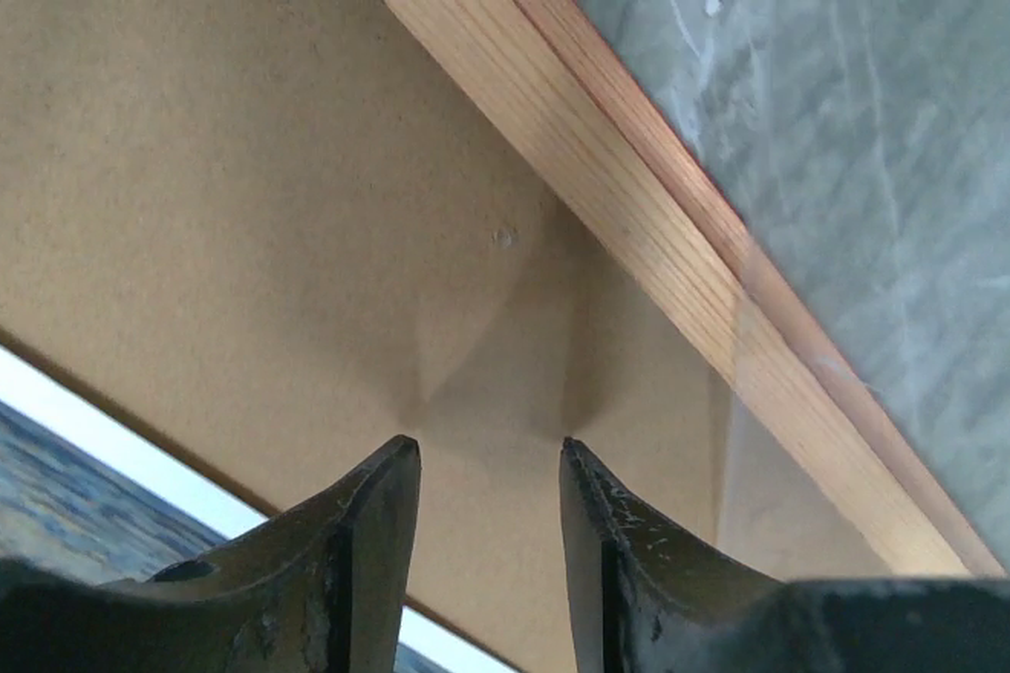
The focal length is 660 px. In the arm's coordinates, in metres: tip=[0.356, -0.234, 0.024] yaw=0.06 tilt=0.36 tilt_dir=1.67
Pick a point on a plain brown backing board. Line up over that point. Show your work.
Plain brown backing board: pixel (198, 190)
Spot straight below the gripper: (489, 418)
Error right in the picture ≈ -0.057 m
Error up in the picture ≈ 0.057 m
Picture right, in the arm's axes = (cos(yaw), sin(yaw)) = (cos(0.06), sin(0.06)) = (0.998, 0.060)
Picture up, in the arm's axes = (-sin(yaw), cos(yaw)) = (-0.060, 0.998)
Move = error right × picture right + error up × picture up = -0.057 × (0.998, 0.060) + 0.057 × (-0.060, 0.998) = (-0.060, 0.053) m
New position = tip + move = (0.356, -0.234) + (-0.060, 0.053) = (0.296, -0.181) m
Length of the move = √((-0.060)² + 0.053²) = 0.080 m
Lined up before moving (within 0.02 m)? 0.080 ≥ 0.02, so no
